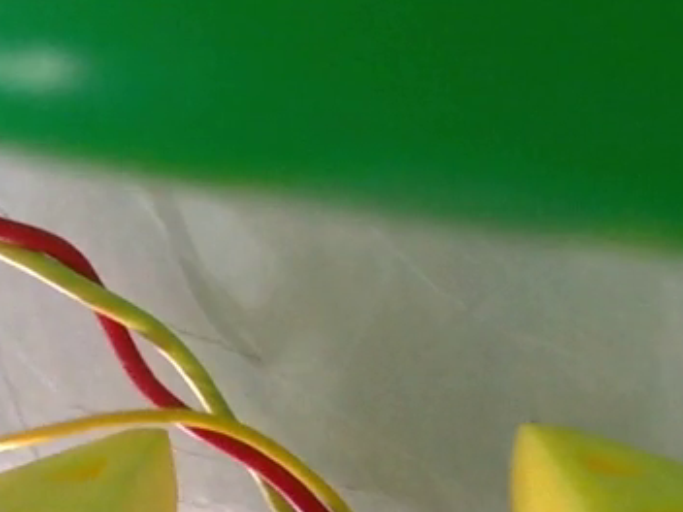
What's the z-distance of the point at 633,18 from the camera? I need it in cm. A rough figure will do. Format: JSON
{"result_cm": 10}
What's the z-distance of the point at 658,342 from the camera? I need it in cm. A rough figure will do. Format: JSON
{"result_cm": 11}
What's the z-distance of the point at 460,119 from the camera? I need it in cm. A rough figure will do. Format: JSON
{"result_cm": 11}
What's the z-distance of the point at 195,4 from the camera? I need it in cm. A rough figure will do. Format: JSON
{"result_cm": 11}
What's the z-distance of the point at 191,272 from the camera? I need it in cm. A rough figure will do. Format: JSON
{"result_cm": 11}
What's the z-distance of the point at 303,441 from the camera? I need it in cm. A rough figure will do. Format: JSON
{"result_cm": 12}
